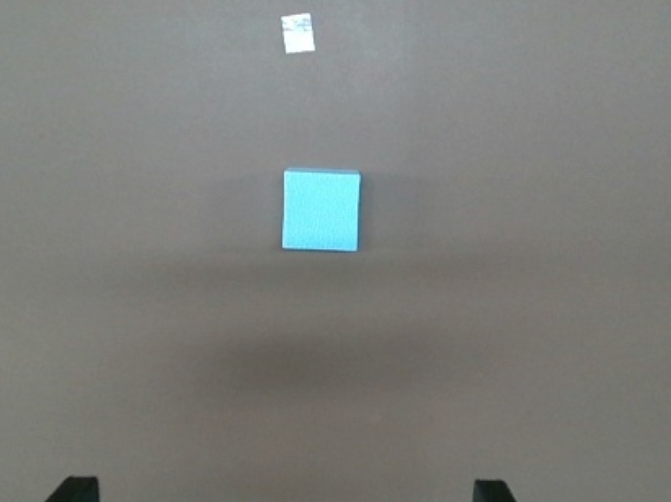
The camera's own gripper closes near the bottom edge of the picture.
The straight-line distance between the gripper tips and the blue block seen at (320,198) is 0.354 m.
